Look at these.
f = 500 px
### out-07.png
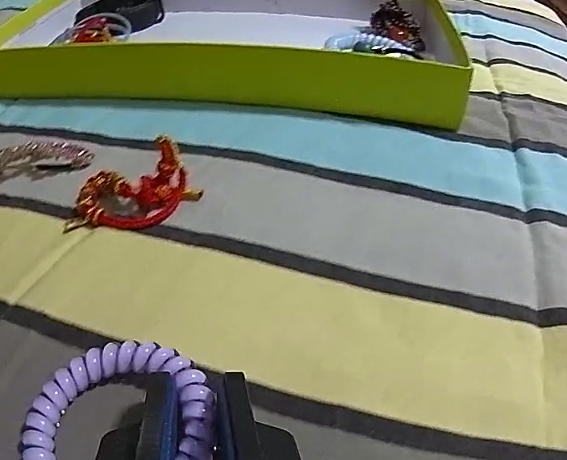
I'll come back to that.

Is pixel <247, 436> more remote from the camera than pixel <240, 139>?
No.

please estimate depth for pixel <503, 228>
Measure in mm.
184

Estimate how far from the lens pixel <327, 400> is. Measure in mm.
131

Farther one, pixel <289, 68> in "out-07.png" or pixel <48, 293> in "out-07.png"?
pixel <289, 68> in "out-07.png"

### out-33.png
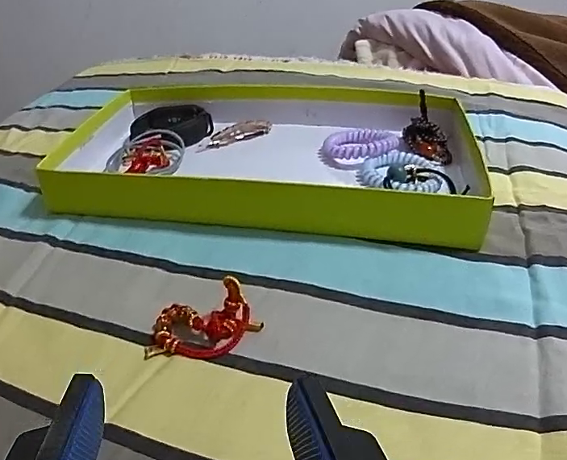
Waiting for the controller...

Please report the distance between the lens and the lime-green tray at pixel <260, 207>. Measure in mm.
274

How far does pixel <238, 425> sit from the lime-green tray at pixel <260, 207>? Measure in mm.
127

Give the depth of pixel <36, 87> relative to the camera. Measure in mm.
1294

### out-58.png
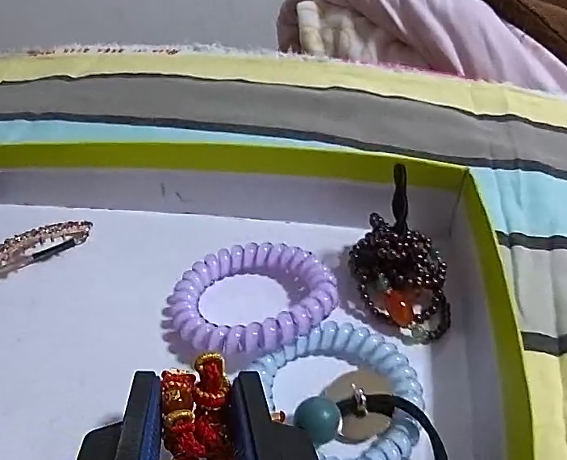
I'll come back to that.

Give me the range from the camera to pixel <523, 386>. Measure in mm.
110

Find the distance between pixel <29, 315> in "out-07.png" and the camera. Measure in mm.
145

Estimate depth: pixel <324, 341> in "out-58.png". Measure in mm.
150

